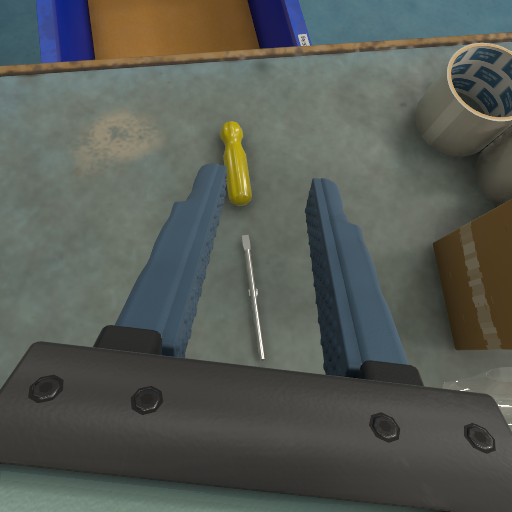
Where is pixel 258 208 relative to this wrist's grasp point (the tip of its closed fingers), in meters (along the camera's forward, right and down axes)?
(0.185, -0.003, -0.015)

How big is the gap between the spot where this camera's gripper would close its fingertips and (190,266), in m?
0.076

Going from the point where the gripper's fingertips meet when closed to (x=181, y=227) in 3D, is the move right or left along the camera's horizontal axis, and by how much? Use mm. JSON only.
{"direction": "left", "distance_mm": 28}

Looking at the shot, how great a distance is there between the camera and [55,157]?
351 mm

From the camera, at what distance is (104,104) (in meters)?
0.368

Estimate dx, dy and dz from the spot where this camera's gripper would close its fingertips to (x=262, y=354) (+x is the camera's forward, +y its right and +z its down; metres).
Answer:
(0.146, 0.000, 0.112)

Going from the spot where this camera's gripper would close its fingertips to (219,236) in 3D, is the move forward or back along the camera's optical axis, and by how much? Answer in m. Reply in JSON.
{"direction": "forward", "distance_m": 0.176}

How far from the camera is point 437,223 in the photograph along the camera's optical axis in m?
0.358

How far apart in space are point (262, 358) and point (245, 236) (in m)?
0.108

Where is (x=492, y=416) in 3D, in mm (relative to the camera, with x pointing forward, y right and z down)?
(62, 39, 27)

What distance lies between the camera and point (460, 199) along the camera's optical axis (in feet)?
1.202

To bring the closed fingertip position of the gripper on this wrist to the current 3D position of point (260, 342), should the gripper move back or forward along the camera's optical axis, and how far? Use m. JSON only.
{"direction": "forward", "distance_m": 0.148}

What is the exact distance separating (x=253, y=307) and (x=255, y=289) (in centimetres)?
1.6

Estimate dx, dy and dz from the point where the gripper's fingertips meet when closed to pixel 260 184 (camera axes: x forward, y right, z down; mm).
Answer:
(191, -1, -39)

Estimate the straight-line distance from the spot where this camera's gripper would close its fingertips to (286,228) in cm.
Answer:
18.3

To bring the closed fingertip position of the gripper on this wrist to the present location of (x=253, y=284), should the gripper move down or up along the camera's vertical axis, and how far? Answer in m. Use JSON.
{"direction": "down", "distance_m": 0.055}

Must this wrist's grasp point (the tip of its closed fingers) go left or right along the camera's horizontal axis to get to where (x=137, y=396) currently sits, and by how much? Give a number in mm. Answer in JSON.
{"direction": "left", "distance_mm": 23}

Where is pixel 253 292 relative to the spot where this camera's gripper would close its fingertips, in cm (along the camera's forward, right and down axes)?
(15.9, -0.7, 6.2)

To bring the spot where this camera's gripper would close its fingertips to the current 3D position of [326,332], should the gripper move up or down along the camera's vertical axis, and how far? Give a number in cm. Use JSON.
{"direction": "down", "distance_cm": 5.1}
